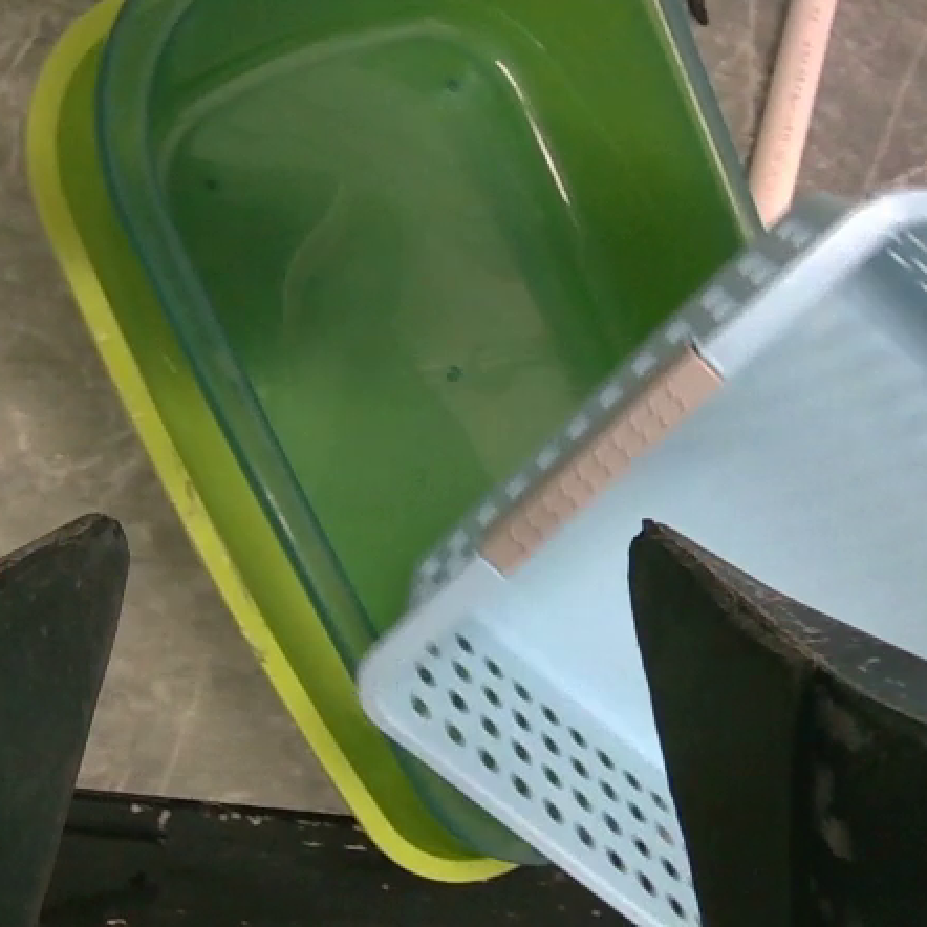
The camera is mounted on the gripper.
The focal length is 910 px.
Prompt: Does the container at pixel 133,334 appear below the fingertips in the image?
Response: no

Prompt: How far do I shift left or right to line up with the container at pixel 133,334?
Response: 8.2 centimeters left

